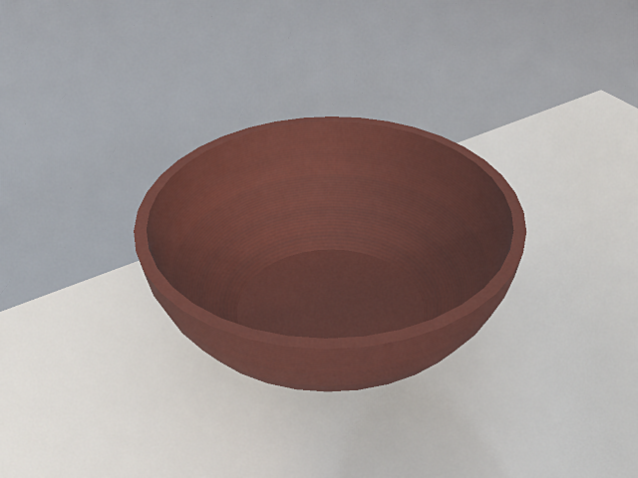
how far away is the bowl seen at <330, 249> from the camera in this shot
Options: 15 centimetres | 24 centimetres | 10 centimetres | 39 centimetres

24 centimetres

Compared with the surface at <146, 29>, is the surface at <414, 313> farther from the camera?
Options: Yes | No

No

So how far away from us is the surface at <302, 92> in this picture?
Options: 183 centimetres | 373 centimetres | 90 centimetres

183 centimetres

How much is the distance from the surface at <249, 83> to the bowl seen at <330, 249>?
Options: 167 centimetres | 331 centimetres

167 centimetres

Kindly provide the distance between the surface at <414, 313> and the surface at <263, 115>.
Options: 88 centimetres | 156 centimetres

156 centimetres

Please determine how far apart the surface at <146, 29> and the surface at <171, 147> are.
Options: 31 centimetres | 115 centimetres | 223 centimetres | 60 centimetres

60 centimetres

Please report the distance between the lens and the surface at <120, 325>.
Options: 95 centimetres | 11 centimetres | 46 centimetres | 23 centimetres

23 centimetres

